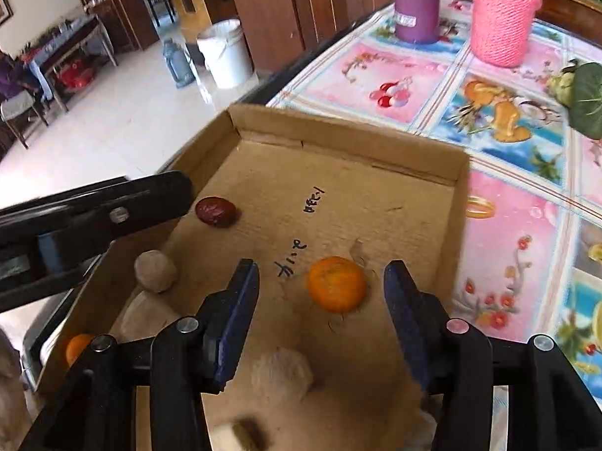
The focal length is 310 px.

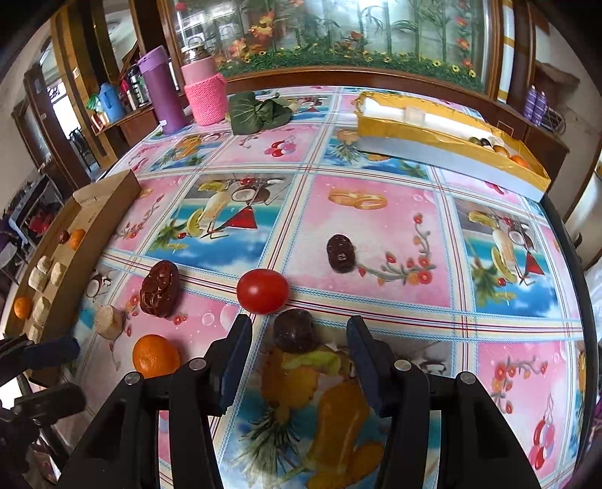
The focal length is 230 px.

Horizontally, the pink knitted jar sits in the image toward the left.
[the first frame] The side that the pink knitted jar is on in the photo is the right.
